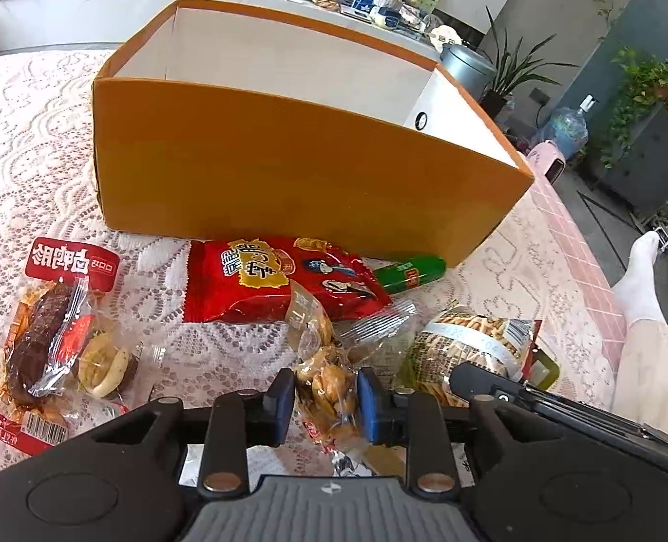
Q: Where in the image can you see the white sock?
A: [641, 287]
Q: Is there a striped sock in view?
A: nope
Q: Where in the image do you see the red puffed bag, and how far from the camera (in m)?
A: [280, 277], 0.209 m
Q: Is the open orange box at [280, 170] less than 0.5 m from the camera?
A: yep
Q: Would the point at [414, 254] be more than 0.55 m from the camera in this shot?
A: nope
